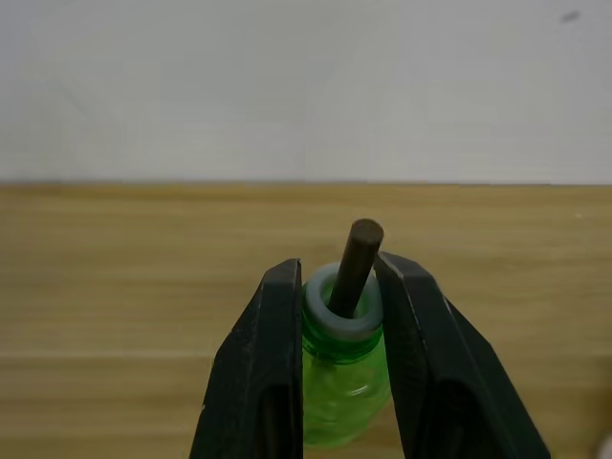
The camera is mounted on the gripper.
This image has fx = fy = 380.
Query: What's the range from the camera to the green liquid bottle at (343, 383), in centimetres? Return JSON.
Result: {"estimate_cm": 10}
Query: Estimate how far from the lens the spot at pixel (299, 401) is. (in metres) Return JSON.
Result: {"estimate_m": 0.06}
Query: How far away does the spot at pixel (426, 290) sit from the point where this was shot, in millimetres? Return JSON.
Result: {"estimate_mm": 75}
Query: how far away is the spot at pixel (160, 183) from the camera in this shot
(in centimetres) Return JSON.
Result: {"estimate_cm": 23}
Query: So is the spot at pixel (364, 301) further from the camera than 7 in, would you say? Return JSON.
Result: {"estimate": false}
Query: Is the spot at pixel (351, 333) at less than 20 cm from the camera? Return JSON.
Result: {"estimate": true}
